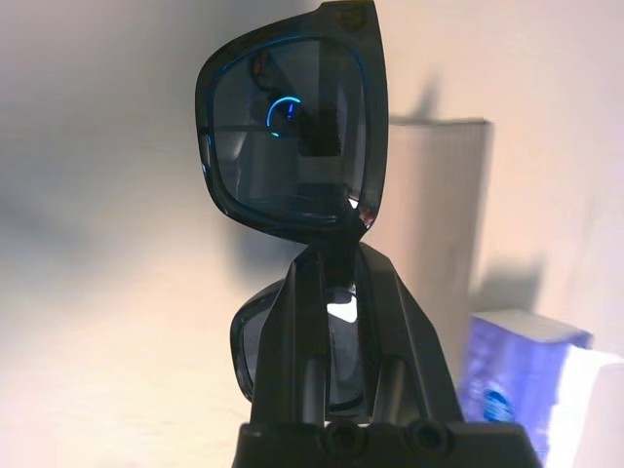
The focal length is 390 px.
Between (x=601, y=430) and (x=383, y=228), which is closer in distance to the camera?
(x=383, y=228)

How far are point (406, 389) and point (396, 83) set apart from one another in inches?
7.25

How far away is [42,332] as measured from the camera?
0.496 ft

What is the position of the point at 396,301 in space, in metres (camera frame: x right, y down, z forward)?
(0.023, 0.017, 0.098)

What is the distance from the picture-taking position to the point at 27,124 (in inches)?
5.36

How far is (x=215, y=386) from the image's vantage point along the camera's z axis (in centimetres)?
19.5

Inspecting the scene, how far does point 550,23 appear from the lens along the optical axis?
0.280m

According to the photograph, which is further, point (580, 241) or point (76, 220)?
point (580, 241)

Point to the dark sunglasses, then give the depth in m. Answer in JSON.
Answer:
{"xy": [288, 126], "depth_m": 0.117}

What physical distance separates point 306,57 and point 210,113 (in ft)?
0.109

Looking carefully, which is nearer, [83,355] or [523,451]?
[523,451]

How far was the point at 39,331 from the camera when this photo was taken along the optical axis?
0.151 metres

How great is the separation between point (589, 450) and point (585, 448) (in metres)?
0.013

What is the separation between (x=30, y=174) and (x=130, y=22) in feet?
0.224

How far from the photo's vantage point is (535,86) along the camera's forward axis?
0.284 m

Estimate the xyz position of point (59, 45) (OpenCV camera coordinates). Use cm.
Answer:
(-8.9, -6.8, 13.6)

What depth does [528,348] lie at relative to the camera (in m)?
0.279

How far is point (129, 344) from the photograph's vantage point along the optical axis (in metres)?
0.169
